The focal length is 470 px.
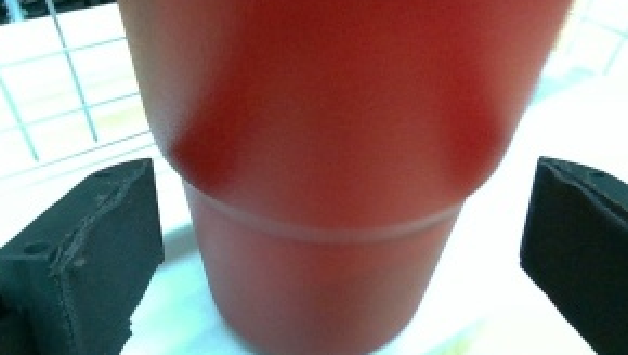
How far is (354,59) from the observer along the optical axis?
2.44 inches

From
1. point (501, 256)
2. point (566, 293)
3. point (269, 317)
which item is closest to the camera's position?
point (566, 293)

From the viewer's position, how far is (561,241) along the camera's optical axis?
8.9 centimetres

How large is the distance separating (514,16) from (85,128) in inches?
8.72

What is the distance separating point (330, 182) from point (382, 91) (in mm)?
18

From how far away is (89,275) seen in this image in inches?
2.87

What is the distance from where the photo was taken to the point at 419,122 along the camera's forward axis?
0.07 meters

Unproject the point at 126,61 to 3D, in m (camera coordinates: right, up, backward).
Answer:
(-0.116, 0.072, -0.293)

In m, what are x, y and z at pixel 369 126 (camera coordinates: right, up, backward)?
(0.008, 0.007, -0.069)

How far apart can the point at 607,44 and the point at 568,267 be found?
11.58 inches

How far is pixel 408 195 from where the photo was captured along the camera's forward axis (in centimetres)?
8.1

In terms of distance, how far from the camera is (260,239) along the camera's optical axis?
0.09 metres

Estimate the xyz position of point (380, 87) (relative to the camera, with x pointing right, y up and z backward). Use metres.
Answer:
(0.009, 0.012, -0.065)

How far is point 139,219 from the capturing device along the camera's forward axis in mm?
91

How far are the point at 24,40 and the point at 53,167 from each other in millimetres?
160

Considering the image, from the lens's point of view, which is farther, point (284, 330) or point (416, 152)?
point (284, 330)

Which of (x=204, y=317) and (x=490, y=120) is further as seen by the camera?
(x=204, y=317)

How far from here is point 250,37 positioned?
62mm

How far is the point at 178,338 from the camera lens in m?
0.14

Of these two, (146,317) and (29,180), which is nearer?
(146,317)

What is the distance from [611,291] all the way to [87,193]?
0.301ft

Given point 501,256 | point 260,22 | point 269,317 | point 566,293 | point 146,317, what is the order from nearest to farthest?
point 260,22 < point 566,293 < point 269,317 < point 146,317 < point 501,256

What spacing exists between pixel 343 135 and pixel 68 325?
5.0 cm
